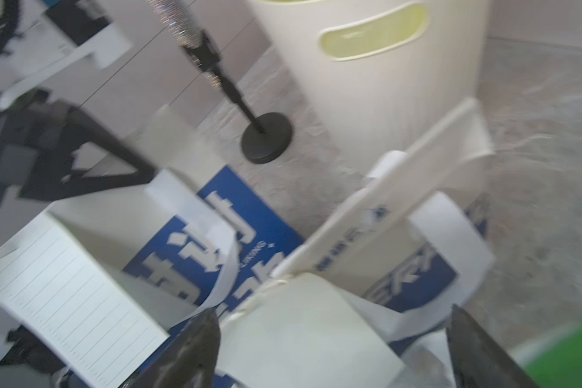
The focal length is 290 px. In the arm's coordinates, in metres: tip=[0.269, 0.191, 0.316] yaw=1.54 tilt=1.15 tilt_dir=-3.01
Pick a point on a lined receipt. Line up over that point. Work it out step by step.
Lined receipt: at (62, 298)
Where the gripper would land: (424, 378)
Gap right in the image ≈ -0.270 m
Gap up in the image ≈ 0.042 m
Image right, in the arm's axes = (cos(yaw), sin(yaw)) = (cos(1.54), sin(1.54)) = (0.031, 1.000)
Image up, in the arm's axes = (-sin(yaw), cos(yaw)) = (-1.000, 0.031)
Move = gap right × image right + gap up × image up = -0.270 × (0.031, 1.000) + 0.042 × (-1.000, 0.031) = (-0.050, -0.269) m
Goal = tip + move = (0.269, 0.191) + (-0.050, -0.269) = (0.219, -0.078) m
Distance to move = √((-0.050)² + (-0.269)²) = 0.274 m
Lined up to begin with (within 0.02 m)? 0.274 ≥ 0.02, so no
